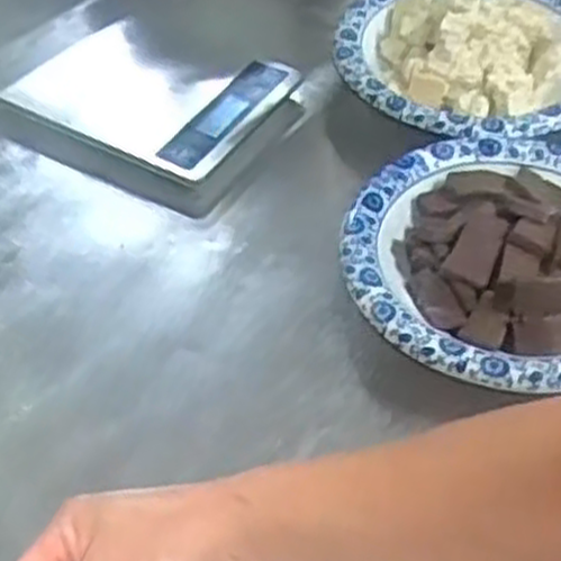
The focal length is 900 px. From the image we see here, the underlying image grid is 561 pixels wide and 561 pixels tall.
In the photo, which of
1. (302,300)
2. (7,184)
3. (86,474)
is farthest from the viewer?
(7,184)

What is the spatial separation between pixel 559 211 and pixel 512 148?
0.064 m

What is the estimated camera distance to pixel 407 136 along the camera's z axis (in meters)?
0.704

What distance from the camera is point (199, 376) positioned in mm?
566

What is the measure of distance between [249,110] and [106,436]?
0.951 ft

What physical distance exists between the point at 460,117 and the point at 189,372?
285 millimetres

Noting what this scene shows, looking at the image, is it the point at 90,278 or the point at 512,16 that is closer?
the point at 90,278

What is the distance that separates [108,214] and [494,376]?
11.98 inches

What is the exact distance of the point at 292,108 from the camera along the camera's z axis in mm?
757

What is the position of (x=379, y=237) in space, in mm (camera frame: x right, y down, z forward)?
(66, -28, 616)

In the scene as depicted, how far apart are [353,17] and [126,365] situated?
1.221 feet

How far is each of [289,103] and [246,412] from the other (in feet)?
1.005

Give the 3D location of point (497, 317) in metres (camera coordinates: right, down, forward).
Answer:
(0.132, 0.023, 0.565)

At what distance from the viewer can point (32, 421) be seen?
54.7 centimetres

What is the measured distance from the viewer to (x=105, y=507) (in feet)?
1.282

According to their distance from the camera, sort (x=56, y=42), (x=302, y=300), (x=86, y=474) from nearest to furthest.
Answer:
(x=86, y=474) → (x=302, y=300) → (x=56, y=42)

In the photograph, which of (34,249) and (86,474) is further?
(34,249)

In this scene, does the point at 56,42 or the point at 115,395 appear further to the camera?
the point at 56,42

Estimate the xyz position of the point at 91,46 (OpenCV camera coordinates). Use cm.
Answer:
(-19.5, -24.1, 93.1)

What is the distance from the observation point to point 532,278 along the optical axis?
0.566 meters

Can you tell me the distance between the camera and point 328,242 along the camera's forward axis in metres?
0.646

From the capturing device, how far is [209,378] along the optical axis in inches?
22.22

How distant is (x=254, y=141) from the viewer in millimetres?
708
